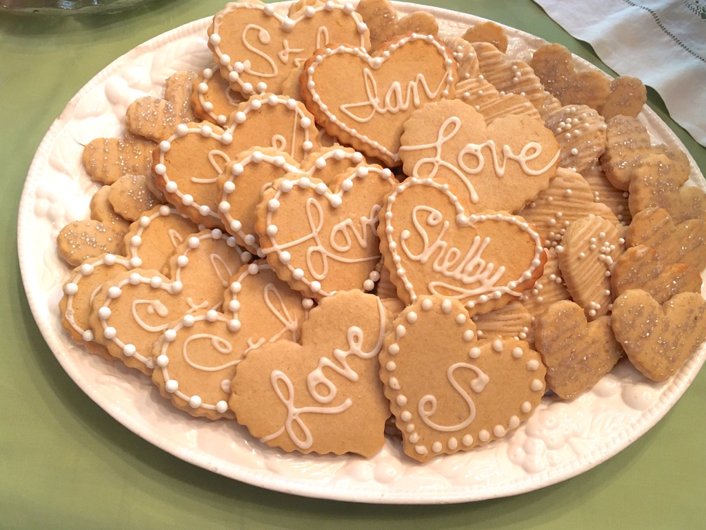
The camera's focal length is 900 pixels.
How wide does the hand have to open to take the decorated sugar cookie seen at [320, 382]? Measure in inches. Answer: 3.3 inches, roughly.
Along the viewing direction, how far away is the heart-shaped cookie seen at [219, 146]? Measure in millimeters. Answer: 454 millimeters or so.
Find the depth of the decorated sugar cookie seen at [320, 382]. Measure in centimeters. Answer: It's about 42.5 centimeters away.
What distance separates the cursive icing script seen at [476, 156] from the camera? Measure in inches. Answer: Roughly 18.2 inches from the viewpoint.
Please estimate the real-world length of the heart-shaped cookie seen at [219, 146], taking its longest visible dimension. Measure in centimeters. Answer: It comes to about 8.3 centimeters.
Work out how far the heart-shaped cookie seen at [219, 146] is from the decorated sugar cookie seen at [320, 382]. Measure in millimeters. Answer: The distance is about 129 millimeters.
